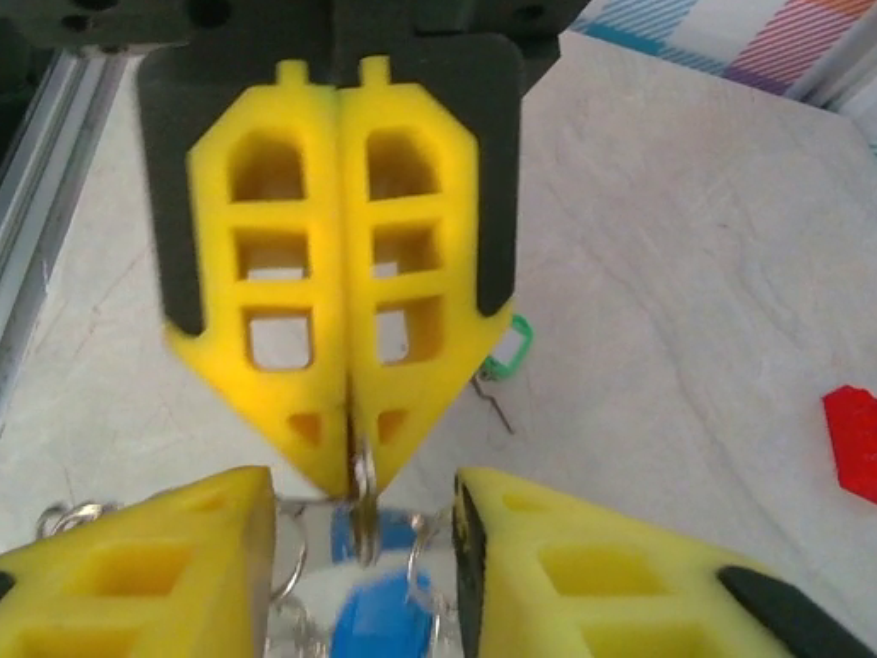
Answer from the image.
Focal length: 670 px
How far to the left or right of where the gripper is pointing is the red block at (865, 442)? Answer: right 30 centimetres
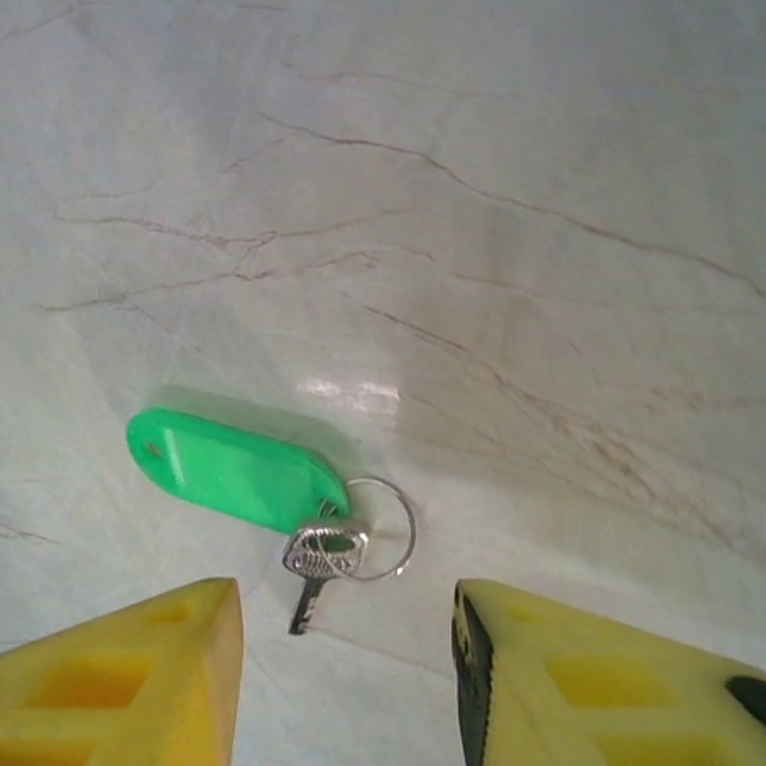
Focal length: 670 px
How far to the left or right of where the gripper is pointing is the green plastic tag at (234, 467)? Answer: left 2 centimetres
